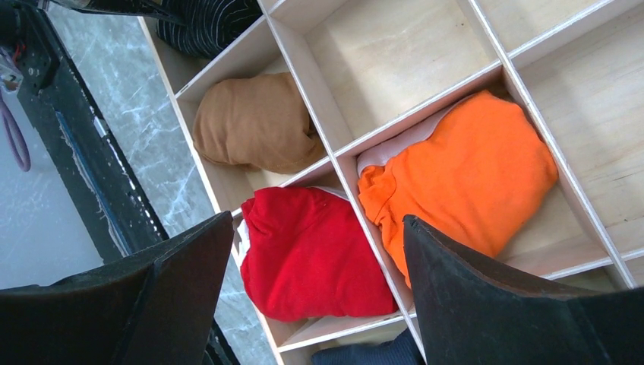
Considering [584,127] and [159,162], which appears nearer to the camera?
[584,127]

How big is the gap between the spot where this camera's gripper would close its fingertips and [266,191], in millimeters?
78

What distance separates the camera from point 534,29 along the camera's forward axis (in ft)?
0.647

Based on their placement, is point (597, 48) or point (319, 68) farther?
point (319, 68)

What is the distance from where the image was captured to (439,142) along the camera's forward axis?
0.193 metres

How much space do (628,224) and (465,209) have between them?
0.301ft

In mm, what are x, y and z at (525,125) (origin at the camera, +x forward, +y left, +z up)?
(165, -99, 28)

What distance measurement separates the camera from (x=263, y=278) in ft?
0.730

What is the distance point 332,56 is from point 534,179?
0.547ft

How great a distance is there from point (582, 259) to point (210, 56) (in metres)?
0.293

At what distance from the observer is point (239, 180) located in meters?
0.293

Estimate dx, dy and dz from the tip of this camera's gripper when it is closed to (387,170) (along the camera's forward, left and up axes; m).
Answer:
(0.063, -0.044, 0.025)

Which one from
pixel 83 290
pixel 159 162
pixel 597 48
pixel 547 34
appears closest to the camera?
pixel 83 290

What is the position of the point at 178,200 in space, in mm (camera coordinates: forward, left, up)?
(356, 163, -21)

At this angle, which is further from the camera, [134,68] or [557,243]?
[134,68]

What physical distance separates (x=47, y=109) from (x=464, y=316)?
0.583 m

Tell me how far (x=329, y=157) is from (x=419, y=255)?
107 millimetres

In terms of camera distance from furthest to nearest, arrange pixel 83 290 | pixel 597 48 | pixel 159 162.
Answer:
pixel 159 162 → pixel 597 48 → pixel 83 290

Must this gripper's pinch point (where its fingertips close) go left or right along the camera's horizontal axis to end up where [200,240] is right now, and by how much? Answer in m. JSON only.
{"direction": "left", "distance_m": 0.038}

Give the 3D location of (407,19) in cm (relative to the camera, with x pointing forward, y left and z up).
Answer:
(23.0, -5.6, 11.3)

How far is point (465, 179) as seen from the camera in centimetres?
18.0

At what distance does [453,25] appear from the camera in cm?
21.7

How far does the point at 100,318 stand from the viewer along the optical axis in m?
0.064

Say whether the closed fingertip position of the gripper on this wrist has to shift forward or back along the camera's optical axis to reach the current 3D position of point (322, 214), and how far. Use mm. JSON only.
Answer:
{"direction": "forward", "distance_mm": 78}

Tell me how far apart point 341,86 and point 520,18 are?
124mm

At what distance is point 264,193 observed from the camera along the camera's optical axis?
0.216 metres

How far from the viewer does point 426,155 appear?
0.195 metres
